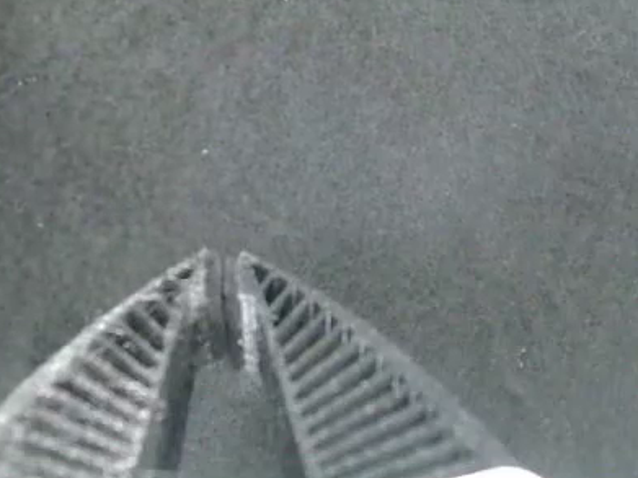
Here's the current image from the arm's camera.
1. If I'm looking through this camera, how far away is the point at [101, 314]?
Its depth is about 156 millimeters.
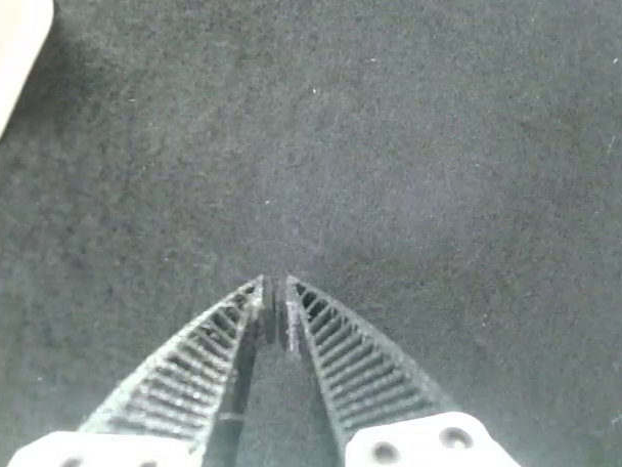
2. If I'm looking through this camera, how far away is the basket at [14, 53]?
Its depth is about 138 millimeters.
